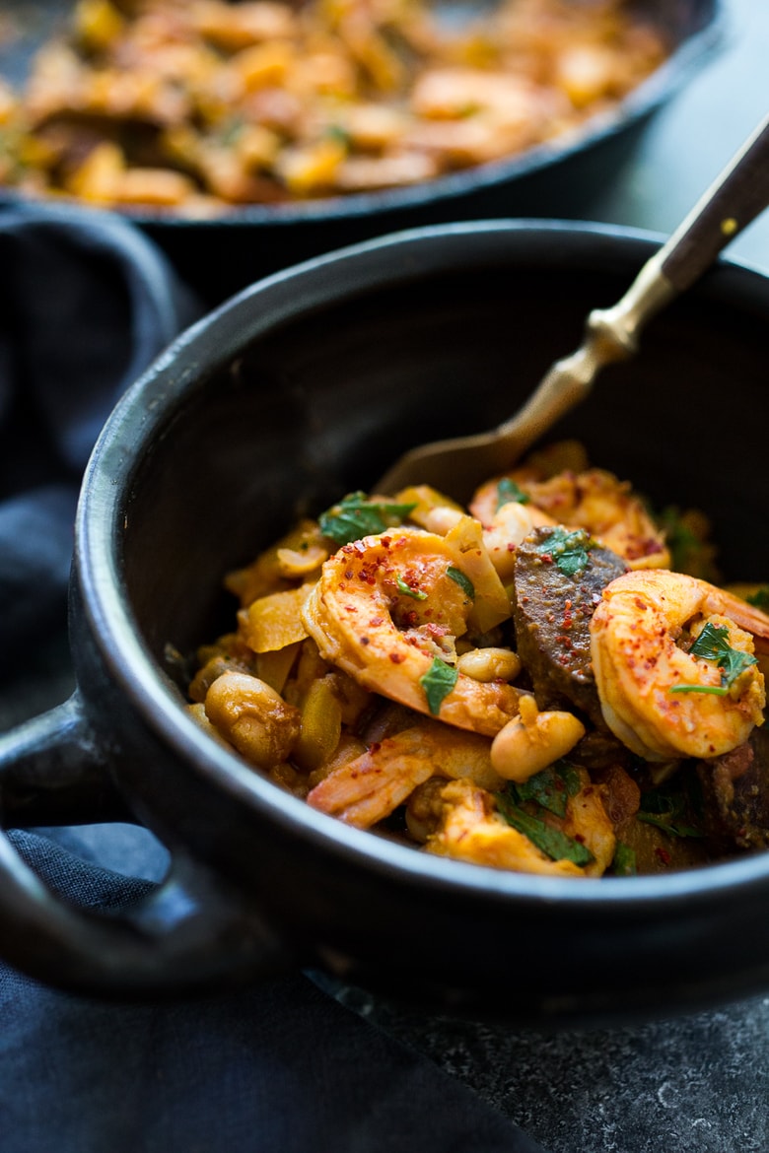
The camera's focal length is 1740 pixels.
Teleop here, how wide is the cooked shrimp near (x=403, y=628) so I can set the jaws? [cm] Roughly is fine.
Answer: 3 centimeters
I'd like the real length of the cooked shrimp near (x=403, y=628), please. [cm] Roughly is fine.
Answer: 5 centimeters
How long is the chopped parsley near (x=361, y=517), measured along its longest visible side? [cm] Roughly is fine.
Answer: 2 centimeters
